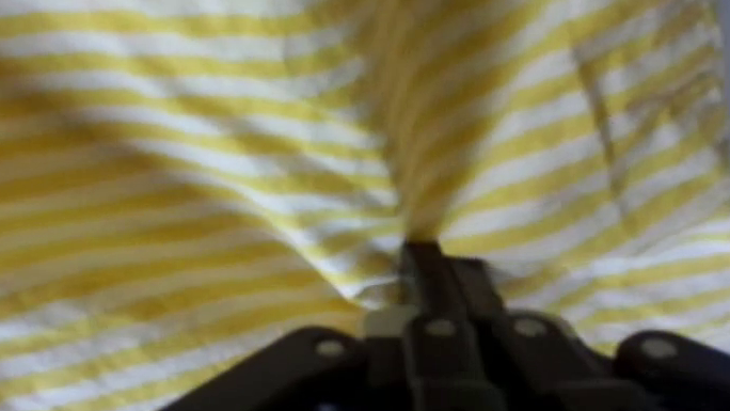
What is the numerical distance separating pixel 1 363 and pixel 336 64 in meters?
0.097

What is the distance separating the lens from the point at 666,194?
171mm

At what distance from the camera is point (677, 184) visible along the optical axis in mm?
170

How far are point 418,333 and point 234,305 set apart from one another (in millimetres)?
57

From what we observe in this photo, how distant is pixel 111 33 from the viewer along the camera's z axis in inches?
5.40

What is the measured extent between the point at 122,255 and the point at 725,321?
0.139 metres

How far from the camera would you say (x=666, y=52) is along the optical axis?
0.515ft

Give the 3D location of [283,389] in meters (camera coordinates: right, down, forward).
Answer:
(-0.011, 0.026, 0.108)

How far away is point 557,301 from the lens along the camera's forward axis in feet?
0.585

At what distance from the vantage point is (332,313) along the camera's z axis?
17.4cm

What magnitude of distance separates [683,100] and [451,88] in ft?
0.157

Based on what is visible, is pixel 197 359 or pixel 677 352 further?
pixel 197 359

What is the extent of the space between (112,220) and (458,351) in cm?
7.9

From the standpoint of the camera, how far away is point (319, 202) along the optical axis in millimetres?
156

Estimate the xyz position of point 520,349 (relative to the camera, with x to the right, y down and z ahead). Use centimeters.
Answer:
(2.4, 2.2, 12.4)

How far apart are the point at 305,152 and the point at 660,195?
7.6 cm

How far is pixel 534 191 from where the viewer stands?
16.1cm

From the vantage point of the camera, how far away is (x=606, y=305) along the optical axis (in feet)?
0.600

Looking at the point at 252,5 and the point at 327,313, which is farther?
the point at 327,313

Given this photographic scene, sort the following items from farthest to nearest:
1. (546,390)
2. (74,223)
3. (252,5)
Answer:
1. (74,223)
2. (252,5)
3. (546,390)

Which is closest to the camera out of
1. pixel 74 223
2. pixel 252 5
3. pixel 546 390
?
pixel 546 390

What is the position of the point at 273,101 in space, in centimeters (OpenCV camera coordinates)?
(-1.7, -1.9, 14.4)

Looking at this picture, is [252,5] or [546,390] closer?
[546,390]
